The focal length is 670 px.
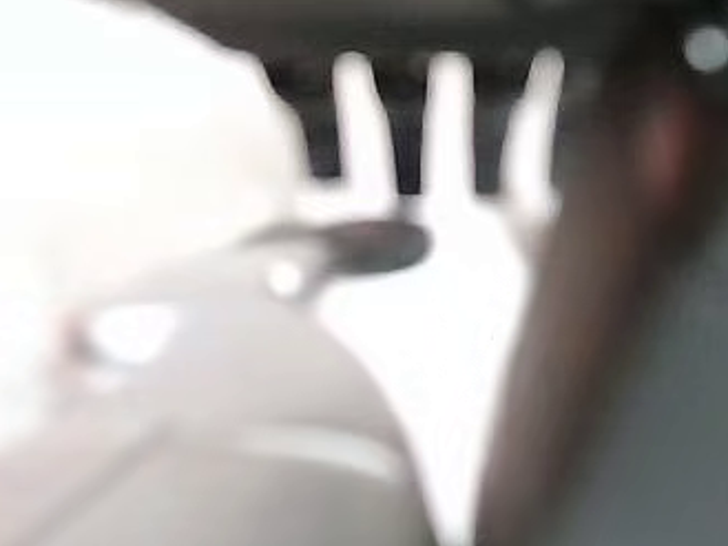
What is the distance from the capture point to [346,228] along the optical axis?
1.795 feet

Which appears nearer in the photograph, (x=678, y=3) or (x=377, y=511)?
(x=678, y=3)

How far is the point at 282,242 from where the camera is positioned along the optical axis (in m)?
0.534

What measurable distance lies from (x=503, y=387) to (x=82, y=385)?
0.210 metres

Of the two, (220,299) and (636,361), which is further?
(220,299)

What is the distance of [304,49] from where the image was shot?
7.0cm

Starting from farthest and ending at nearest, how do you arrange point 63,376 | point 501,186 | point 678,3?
point 63,376
point 501,186
point 678,3

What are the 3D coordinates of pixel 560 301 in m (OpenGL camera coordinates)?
(0.021, -0.003, -0.069)

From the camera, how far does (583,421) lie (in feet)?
0.231

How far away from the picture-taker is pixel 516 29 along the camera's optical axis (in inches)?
2.42

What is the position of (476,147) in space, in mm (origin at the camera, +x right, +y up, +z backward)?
(27, 30, -154)

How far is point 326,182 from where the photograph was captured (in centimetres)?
16.6

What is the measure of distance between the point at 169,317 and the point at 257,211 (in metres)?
0.309

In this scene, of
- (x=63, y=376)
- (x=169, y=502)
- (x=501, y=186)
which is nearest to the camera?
(x=169, y=502)

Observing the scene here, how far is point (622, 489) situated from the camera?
72mm

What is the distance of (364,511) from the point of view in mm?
122

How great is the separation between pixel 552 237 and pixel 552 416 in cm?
2.1

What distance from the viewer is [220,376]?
19.1 centimetres

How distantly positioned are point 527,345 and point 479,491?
0.096 feet

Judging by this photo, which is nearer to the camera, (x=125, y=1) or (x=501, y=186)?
(x=125, y=1)

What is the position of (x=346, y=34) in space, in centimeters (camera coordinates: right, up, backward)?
(-0.2, 2.3, -6.5)
